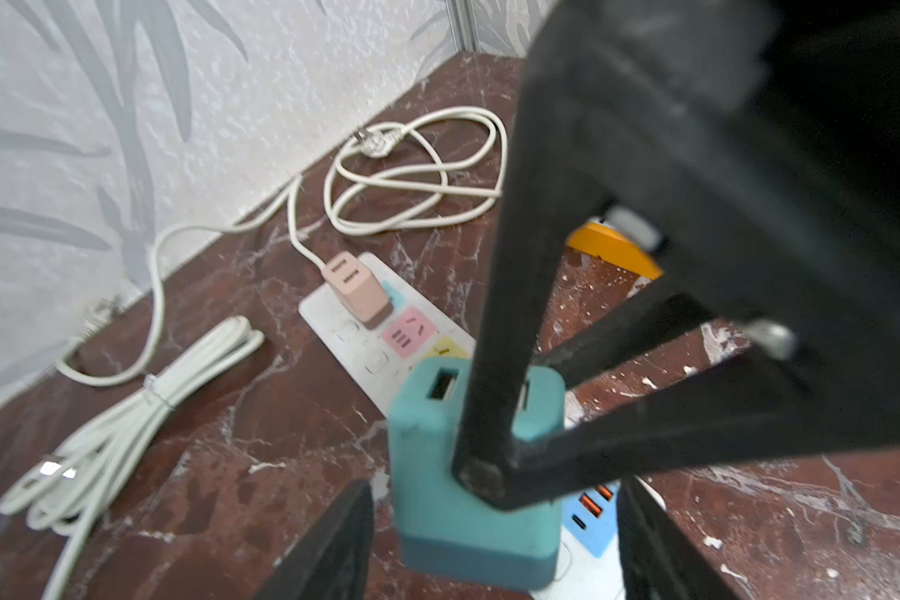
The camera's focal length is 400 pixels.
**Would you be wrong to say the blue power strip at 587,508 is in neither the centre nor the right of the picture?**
yes

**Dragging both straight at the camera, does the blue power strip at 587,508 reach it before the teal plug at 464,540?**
no

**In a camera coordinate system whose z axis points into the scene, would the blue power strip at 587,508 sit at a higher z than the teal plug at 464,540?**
yes

